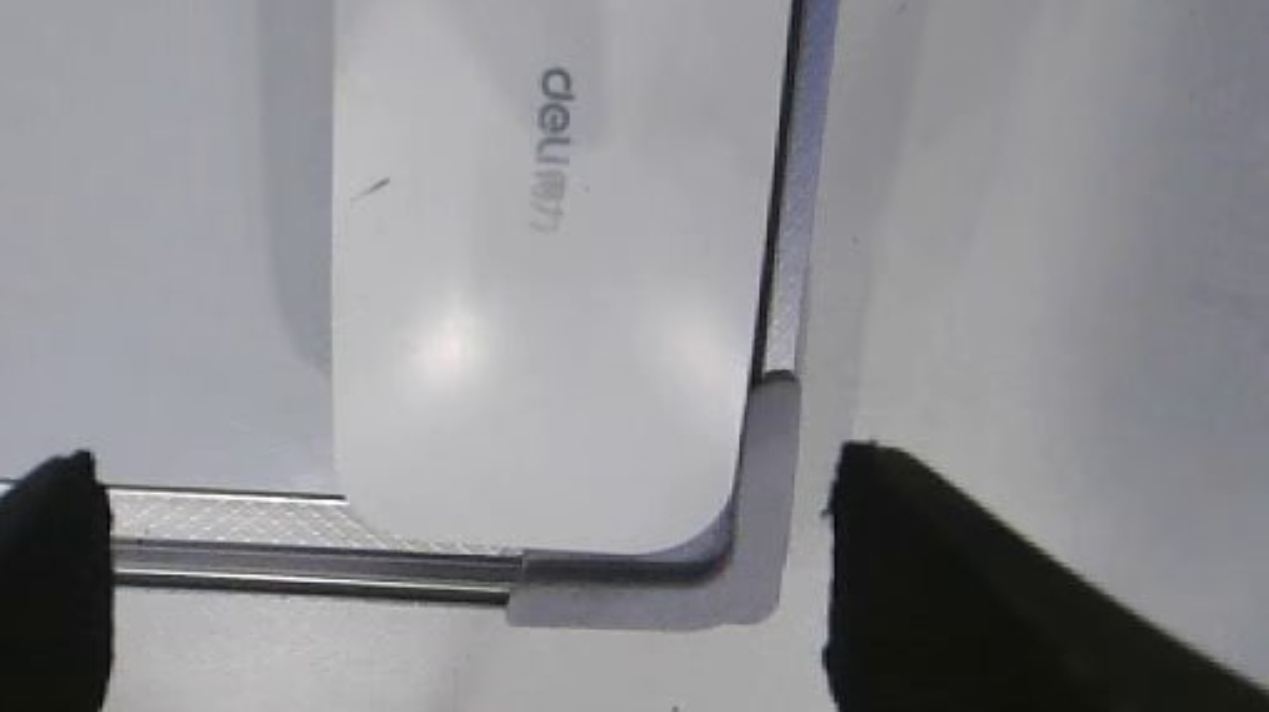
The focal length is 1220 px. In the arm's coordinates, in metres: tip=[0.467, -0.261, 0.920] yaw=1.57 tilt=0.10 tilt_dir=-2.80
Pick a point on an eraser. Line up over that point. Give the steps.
Eraser: pixel (545, 141)
Spot straight below the gripper: (470, 271)
Error right in the picture ~ 0.012 m
Error up in the picture ~ 0.020 m
Picture right, in the arm's axes = (cos(yaw), sin(yaw)) = (cos(1.57), sin(1.57)) = (0.001, 1.000)
Picture up, in the arm's axes = (-sin(yaw), cos(yaw)) = (-1.000, 0.001)
Move = error right * picture right + error up * picture up = 0.012 * (0.001, 1.000) + 0.020 * (-1.000, 0.001) = (-0.020, 0.012) m
Target = tip + move = (0.467, -0.261) + (-0.020, 0.012) = (0.447, -0.249) m
Distance to move = sqrt((-0.020)**2 + 0.012**2) = 0.023 m
Lined up to begin with (within 0.02 m)? 0.023 >= 0.02, so no
